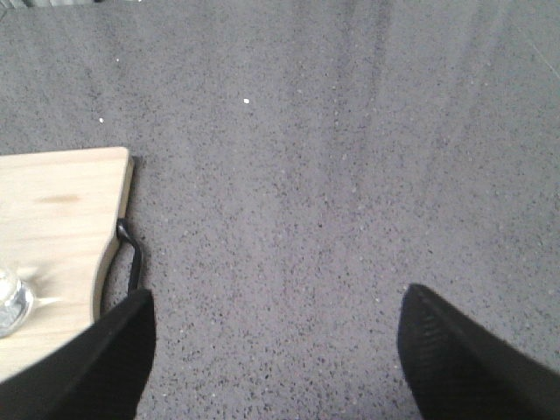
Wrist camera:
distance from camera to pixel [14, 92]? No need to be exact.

19 inches.

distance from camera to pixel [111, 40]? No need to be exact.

22 inches.

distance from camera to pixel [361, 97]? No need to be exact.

18 inches.

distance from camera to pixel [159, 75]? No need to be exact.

20 inches.

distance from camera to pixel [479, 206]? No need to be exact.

14 inches.

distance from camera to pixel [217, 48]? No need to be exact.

21 inches.

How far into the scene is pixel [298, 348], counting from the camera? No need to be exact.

12 inches.

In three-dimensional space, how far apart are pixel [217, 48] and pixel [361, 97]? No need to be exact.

8 inches.

